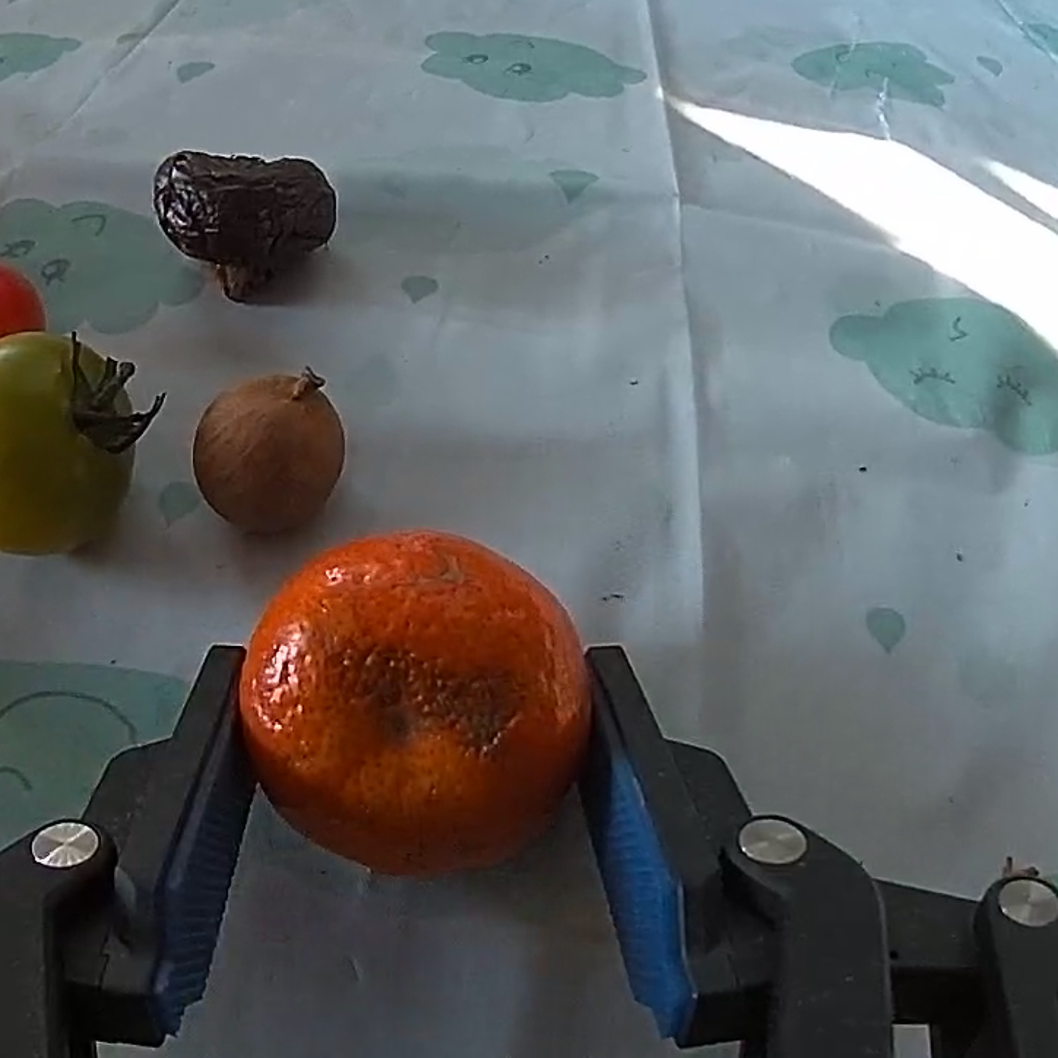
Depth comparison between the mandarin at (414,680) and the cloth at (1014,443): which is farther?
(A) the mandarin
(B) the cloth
B
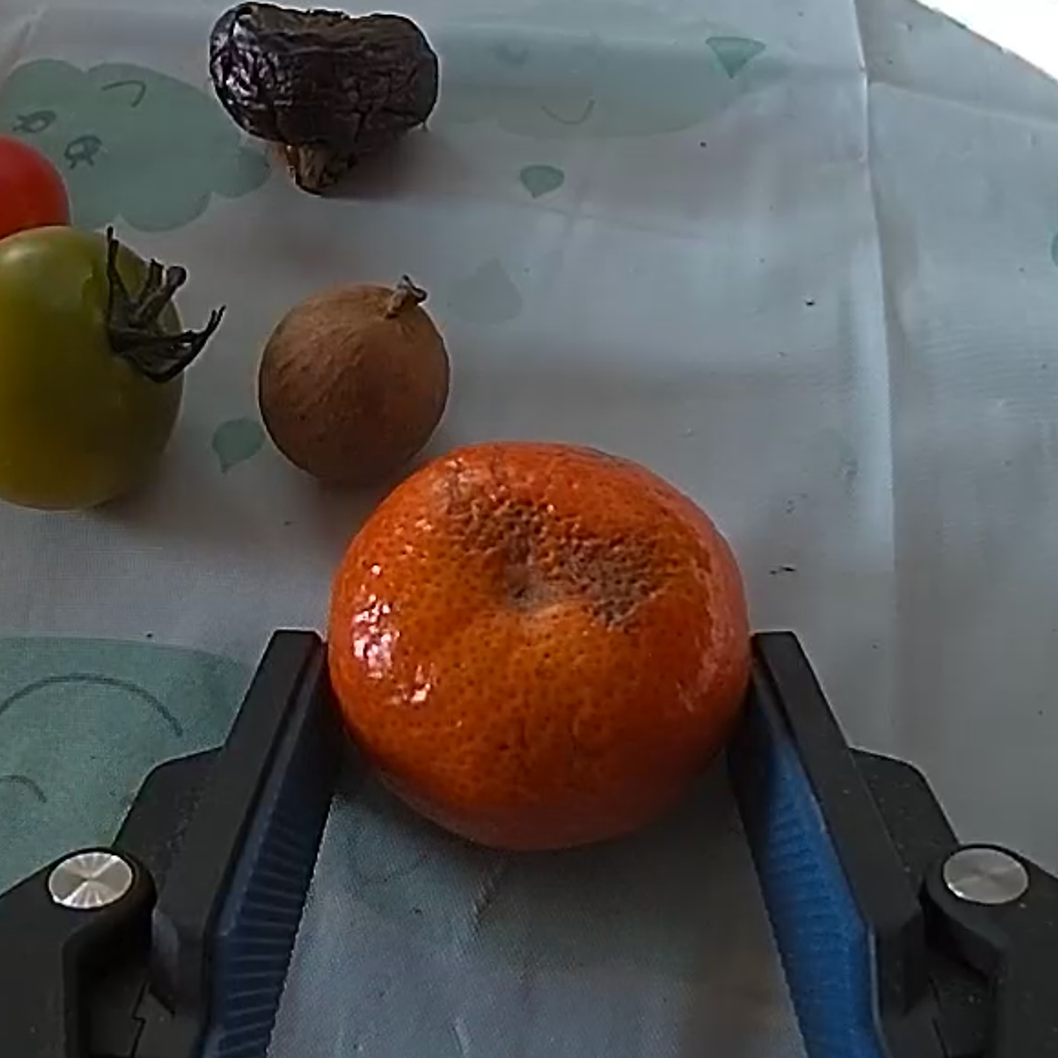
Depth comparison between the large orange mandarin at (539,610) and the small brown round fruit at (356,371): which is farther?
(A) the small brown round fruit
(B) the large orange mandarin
A
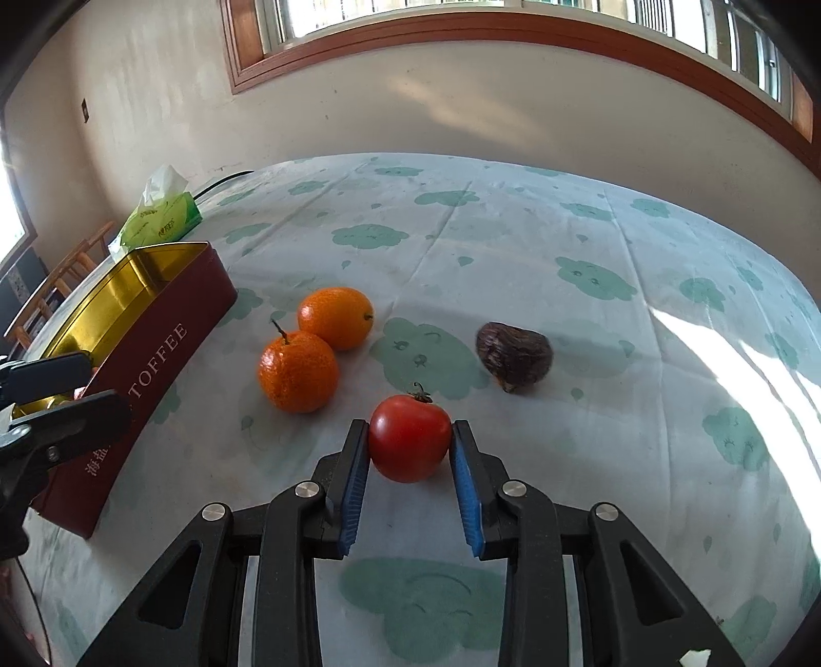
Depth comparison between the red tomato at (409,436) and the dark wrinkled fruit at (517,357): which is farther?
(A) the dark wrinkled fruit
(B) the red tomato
A
